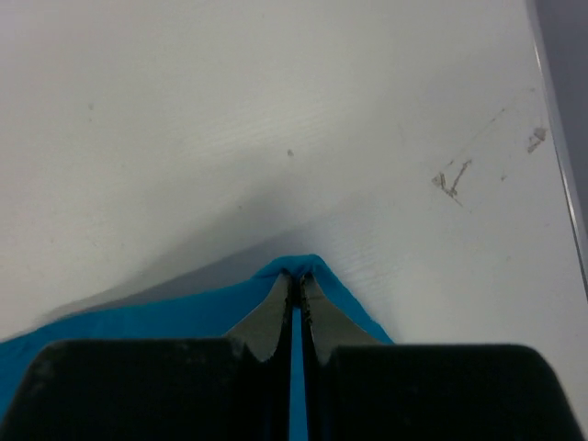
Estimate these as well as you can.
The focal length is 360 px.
The image puts the surface at (531, 247) at a depth of 12.0 in.
Of the surface at (537, 224) and the surface at (24, 23), the camera is farther from the surface at (537, 224).
Between the surface at (475, 367) and the surface at (508, 310), the one more in the foreground is the surface at (475, 367).
The distance between the camera and the surface at (308, 158) comes out to 10.7 in.
The surface at (78, 382) has a depth from the camera of 1.2 in.
